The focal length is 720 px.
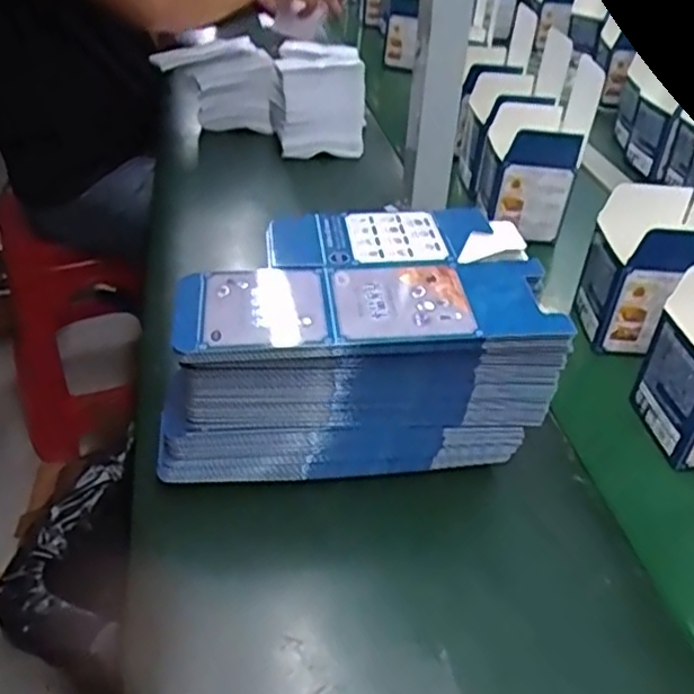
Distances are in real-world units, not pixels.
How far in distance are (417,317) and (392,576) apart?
0.522 ft

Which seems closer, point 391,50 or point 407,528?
point 407,528

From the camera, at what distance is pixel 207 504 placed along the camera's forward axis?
47.4cm

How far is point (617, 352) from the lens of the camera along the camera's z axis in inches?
24.23

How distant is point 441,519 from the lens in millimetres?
471

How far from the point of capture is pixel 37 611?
2.090ft

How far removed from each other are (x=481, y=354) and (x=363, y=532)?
13.8 cm

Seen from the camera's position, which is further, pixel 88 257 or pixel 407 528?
pixel 88 257

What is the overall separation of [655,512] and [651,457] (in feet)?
0.14

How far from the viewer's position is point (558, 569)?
1.465 feet

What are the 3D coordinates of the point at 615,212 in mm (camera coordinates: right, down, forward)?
(232, -116, 619)

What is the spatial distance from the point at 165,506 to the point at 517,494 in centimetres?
23.7

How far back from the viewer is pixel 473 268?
1.562 feet

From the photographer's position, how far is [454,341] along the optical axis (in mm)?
427

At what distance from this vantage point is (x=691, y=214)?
0.61 meters

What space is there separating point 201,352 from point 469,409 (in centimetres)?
17.8

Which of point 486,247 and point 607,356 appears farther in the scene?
point 607,356

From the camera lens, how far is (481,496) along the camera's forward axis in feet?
1.59

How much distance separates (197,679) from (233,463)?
13.5 cm

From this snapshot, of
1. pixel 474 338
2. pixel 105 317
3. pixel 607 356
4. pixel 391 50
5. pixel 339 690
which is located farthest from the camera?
pixel 105 317

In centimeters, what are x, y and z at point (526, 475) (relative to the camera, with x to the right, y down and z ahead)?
(12.4, 8.9, 49.6)

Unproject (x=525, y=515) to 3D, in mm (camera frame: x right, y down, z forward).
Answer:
(118, 112, 476)

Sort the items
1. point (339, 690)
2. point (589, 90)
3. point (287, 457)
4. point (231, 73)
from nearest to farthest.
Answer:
point (339, 690) → point (287, 457) → point (589, 90) → point (231, 73)
